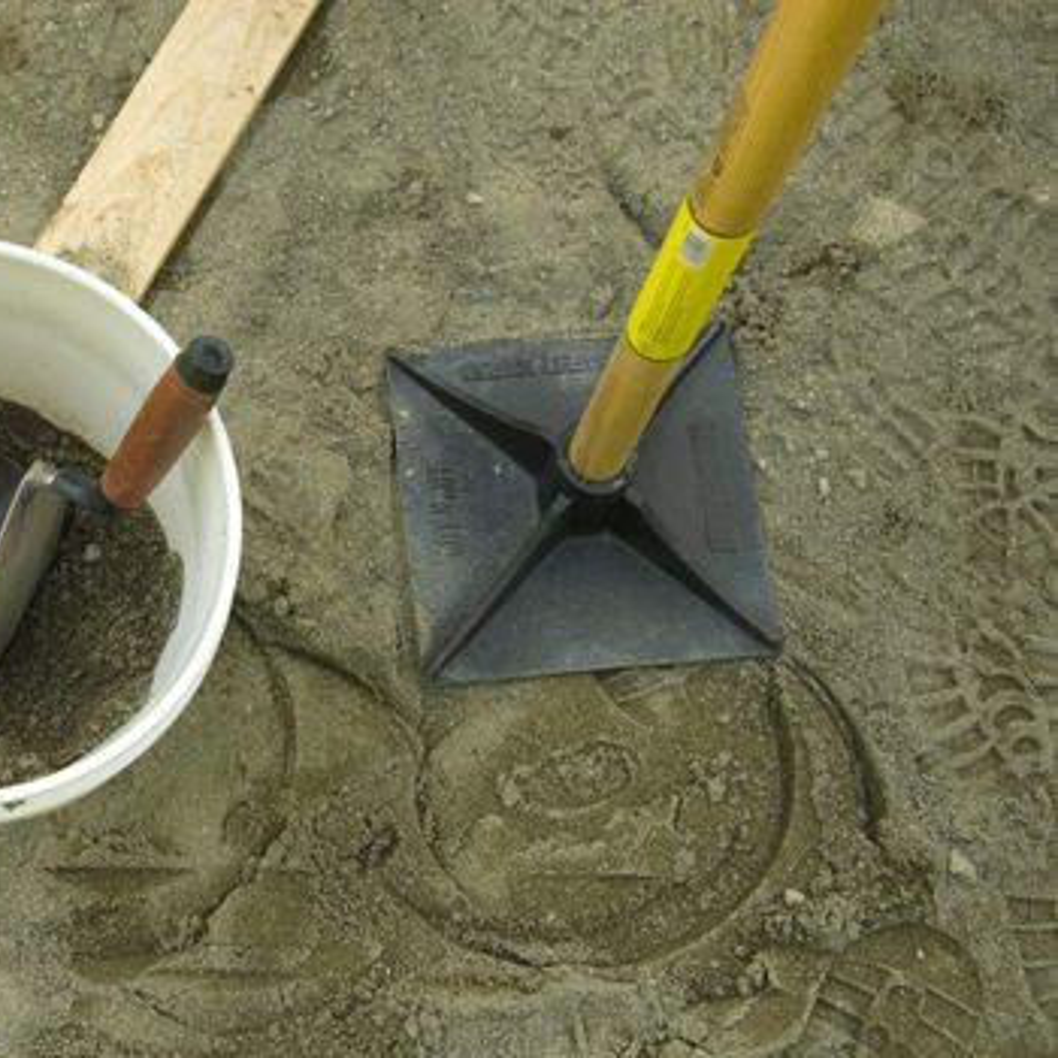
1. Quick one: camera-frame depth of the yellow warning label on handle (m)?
1.20
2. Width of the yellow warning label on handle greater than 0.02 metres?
Yes.
